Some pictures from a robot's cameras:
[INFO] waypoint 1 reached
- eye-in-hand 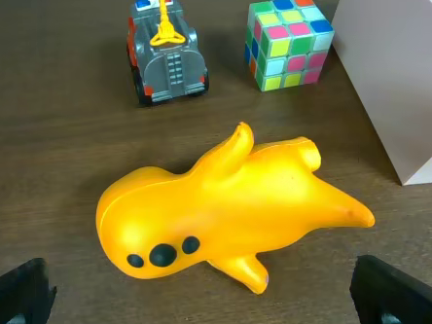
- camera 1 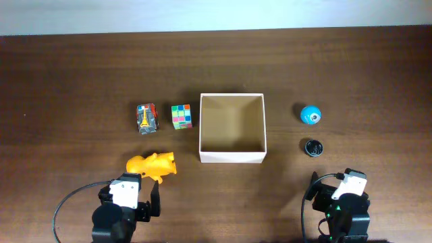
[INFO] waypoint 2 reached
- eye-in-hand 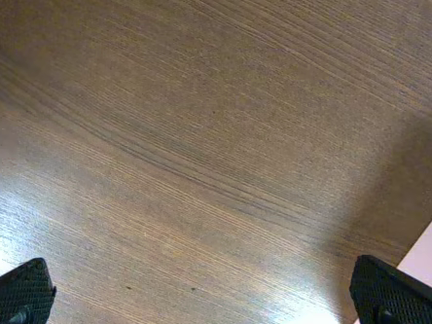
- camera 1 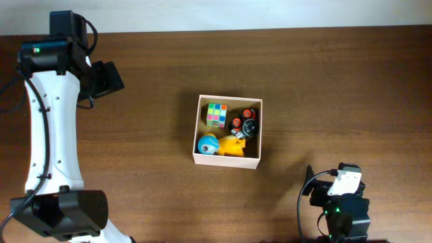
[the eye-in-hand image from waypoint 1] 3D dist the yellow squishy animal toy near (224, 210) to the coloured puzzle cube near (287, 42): 159 millimetres
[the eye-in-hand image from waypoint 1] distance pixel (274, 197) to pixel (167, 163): 111 millimetres
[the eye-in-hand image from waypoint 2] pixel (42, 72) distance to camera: 328 millimetres
